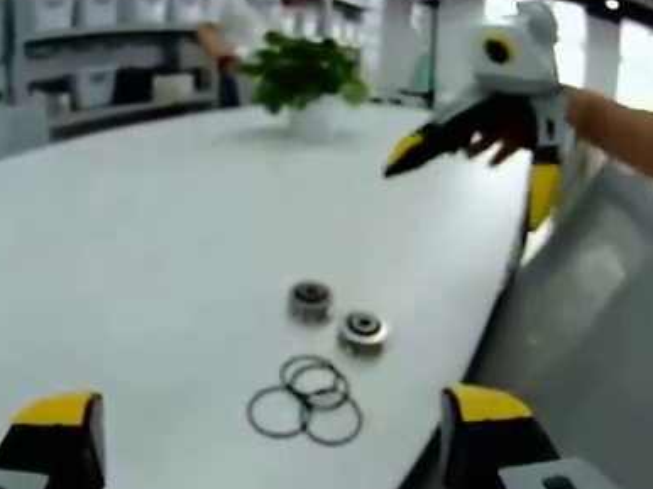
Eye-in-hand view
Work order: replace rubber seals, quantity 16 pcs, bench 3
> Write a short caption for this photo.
Black rings and metal parts on a white table
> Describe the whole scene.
A white table holds several thin black rings and two round metallic parts with dark centres, with a leafy green plant further back. Yellow-tipped black gripper fingers show at the bottom corners, and another gripper device is held by an arm at the upper right. Blurry shelves fill the background on the left.
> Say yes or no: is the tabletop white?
Yes, it is white.
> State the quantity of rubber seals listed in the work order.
16 pcs
> Verify: the point at (114, 339) has smaller depth from the camera than the green potted plant @ (303, 73). (yes/no)
yes
